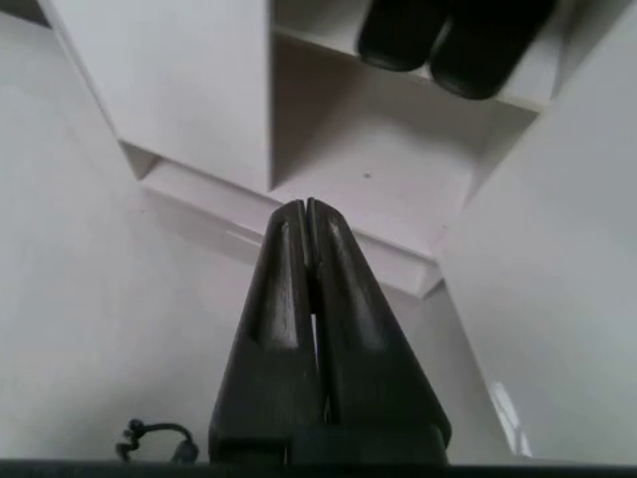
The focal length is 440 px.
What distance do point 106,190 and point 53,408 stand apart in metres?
0.389

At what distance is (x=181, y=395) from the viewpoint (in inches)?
25.64

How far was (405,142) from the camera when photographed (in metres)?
0.692

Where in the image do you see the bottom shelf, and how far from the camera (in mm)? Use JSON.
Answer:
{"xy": [384, 159], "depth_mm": 682}

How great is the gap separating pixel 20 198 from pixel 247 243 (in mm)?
457

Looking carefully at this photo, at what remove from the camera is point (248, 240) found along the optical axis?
0.749 metres

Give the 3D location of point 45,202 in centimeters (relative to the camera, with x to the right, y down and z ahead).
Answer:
(-51.8, -7.0, 77.4)

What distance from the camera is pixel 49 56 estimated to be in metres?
0.898

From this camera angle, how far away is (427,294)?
731 millimetres

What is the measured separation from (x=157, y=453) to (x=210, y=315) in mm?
217

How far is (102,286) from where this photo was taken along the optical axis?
0.710 meters

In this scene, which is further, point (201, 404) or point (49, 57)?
point (49, 57)

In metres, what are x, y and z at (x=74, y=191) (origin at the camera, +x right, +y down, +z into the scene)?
(-0.467, -0.091, 0.787)

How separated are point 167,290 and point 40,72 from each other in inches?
23.74

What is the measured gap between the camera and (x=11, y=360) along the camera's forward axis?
665 millimetres

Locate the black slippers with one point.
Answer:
(450, 33)

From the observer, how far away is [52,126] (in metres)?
0.855
